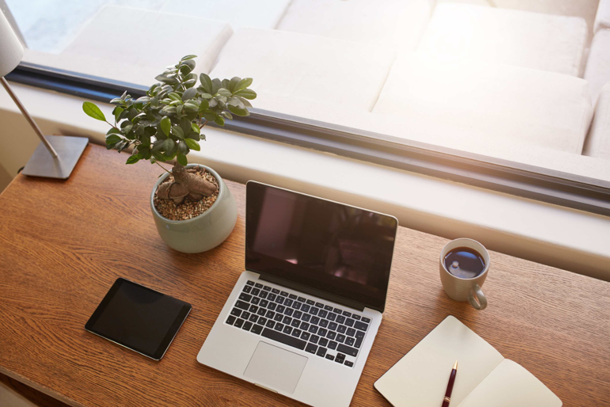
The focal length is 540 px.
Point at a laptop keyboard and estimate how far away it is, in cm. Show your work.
Pixel: (299, 323)
Endpoints: (236, 302), (362, 342)
Span in the image = √((362 - 236)² + (342 - 302)²) = 132 px
Physical span ≈ 27.7 cm
Distance = focal length · physical span / span in the image = 540 · 27.7 / 132 = 113.3 cm
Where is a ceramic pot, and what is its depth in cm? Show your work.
Pixel: (201, 224)
Endpoints: (161, 237), (236, 206)
Span in the image = √((236 - 161)² + (237 - 206)²) = 81 px
Physical span ≈ 18.3 cm
Distance = focal length · physical span / span in the image = 540 · 18.3 / 81 = 122.0 cm
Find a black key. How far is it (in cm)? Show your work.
Pixel: (284, 339)
Endpoints: (263, 331), (304, 346)
Span in the image = √((304 - 263)² + (346 - 331)²) = 44 px
Physical span ≈ 9.1 cm
Distance = focal length · physical span / span in the image = 540 · 9.1 / 44 = 111.7 cm
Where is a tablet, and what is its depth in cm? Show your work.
Pixel: (138, 318)
Endpoints: (93, 312), (181, 324)
Span in the image = √((181 - 93)² + (324 - 312)²) = 89 px
Physical span ≈ 19.3 cm
Distance = focal length · physical span / span in the image = 540 · 19.3 / 89 = 117.1 cm
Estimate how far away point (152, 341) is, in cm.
114.2
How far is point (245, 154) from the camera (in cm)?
143.5
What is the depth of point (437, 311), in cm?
115.6
